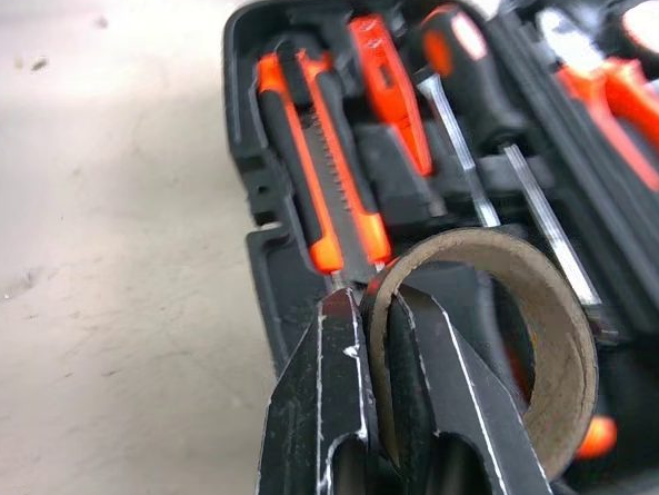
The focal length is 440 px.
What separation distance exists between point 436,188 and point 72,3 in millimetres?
230

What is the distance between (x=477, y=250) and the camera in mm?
91

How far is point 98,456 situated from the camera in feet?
0.449

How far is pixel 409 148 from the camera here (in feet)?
0.628

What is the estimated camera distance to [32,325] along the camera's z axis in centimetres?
15.6

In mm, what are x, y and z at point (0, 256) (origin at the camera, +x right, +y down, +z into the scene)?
(-128, 3, 168)

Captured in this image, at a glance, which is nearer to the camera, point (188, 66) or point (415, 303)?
point (415, 303)

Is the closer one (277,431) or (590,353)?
(277,431)

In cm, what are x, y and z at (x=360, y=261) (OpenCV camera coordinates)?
(1.1, 0.5, 16.1)

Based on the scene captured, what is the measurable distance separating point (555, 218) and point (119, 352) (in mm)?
171

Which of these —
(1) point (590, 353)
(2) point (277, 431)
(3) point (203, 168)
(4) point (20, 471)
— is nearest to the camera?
(2) point (277, 431)

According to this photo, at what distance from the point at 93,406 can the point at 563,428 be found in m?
0.139

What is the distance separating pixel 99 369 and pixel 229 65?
13.9 centimetres

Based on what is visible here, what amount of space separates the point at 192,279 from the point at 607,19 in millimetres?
252

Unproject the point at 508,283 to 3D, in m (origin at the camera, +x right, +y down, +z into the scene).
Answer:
(0.042, 0.008, 0.102)

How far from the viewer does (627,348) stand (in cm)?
15.3

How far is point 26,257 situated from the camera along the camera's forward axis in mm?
169

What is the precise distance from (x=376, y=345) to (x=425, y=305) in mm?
12

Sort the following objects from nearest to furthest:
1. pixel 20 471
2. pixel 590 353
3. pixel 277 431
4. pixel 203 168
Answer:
pixel 277 431
pixel 590 353
pixel 20 471
pixel 203 168

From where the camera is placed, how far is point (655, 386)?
145mm

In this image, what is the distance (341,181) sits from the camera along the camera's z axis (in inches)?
6.97

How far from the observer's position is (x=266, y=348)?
15.8 cm

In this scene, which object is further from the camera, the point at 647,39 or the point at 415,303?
the point at 647,39
